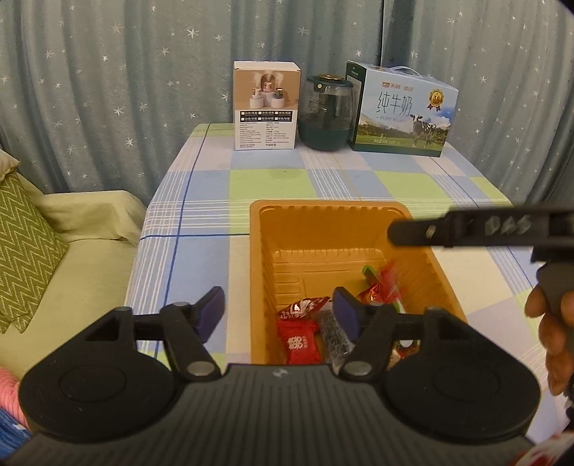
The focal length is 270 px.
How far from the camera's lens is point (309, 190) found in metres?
0.47

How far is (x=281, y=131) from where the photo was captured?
0.56 metres

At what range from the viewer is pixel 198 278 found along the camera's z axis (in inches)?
12.58

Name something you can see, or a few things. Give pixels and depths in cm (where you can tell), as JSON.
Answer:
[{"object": "orange plastic tray", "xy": [265, 258]}, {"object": "checked tablecloth", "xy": [272, 182], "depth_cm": 47.8}, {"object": "milk carton case", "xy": [403, 111], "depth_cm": 54.1}, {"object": "dark grey stick packet", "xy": [331, 335], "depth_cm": 25.0}, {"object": "red twist-wrapped sweet", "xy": [386, 288], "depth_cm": 28.2}, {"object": "white product box", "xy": [264, 106], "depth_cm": 51.2}]

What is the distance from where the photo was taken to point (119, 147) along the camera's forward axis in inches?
29.11

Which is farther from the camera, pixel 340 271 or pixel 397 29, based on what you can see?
pixel 397 29

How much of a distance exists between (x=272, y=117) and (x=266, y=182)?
0.16 m

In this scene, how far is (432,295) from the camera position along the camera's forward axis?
10.25 inches

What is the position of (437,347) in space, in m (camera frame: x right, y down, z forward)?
(0.045, 0.035, 0.062)

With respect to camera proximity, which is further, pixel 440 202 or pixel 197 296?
pixel 440 202

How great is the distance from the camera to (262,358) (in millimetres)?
191

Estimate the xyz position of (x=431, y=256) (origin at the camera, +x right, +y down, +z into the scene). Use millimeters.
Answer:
(179, 34, 281)

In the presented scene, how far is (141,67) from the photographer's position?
594mm

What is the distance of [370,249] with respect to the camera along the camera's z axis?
37.2 centimetres

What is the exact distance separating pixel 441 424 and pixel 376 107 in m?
0.61

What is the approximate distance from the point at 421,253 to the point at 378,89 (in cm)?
40.0

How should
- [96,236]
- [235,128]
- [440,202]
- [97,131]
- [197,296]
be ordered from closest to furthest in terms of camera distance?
[197,296], [440,202], [235,128], [97,131], [96,236]

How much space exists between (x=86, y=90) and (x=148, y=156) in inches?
13.13
